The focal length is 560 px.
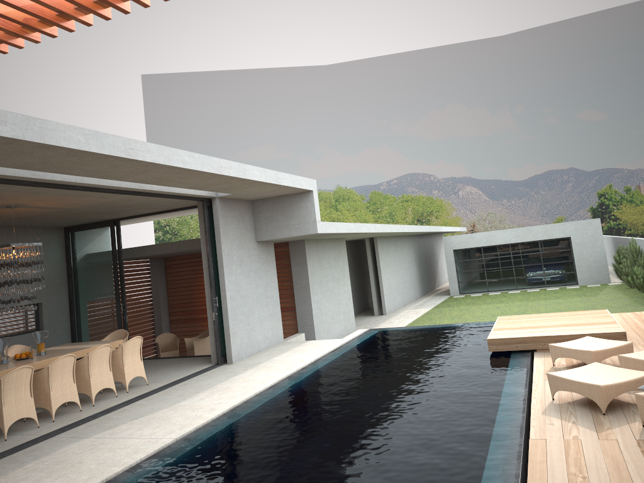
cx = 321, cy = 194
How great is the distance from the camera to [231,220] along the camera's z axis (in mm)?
11493

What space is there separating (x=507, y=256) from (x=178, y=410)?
20.6 m

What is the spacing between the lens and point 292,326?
15.1m

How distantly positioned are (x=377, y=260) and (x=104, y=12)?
19.3m

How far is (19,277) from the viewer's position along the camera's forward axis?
39.9ft

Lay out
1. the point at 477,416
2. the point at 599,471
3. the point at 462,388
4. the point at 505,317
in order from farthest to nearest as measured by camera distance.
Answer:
the point at 505,317 → the point at 462,388 → the point at 477,416 → the point at 599,471

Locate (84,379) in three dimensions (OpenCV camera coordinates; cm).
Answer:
(-362, 281, 846)

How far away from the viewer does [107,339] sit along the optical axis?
10975mm

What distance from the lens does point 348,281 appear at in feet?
57.7

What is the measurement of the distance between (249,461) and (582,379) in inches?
138

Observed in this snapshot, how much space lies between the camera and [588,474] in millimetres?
4210

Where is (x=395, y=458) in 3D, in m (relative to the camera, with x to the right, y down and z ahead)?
(0.66, 2.37, 4.98)

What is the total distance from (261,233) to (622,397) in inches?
312

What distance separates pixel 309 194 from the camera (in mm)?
11911

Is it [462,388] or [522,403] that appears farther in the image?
[462,388]

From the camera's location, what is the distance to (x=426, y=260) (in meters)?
29.7

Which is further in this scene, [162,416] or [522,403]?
[162,416]

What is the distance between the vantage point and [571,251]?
24416 mm

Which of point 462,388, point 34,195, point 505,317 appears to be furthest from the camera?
point 505,317

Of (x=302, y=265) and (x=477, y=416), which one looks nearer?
(x=477, y=416)

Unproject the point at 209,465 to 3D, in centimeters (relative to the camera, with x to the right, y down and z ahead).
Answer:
(-109, 262, 537)

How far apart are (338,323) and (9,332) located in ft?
27.7

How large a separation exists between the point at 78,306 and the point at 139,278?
3168mm
